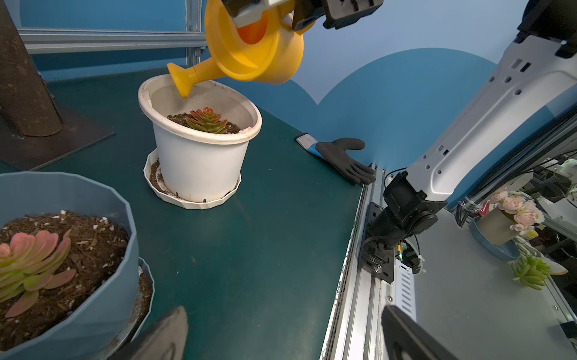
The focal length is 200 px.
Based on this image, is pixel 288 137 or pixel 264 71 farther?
pixel 288 137

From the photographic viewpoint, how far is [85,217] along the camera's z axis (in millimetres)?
197

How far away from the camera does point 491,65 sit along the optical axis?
1.506ft

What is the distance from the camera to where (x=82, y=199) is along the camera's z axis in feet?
0.61

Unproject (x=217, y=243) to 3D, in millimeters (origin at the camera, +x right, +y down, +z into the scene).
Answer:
(-105, 69, 313)

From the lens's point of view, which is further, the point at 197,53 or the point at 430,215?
the point at 197,53

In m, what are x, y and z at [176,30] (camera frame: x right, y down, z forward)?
(-0.320, -0.457, 0.595)

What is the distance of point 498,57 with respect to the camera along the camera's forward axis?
0.45 metres

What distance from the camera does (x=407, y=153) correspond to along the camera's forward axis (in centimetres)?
62.9

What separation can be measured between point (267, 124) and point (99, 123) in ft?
1.24

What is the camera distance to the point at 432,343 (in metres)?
0.07

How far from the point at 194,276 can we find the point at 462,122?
416 mm

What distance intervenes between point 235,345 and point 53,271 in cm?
18.5

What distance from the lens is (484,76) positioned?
47.3 cm

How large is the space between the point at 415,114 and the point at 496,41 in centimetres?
18.5

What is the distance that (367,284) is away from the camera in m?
0.36

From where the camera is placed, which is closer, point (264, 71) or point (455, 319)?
point (264, 71)
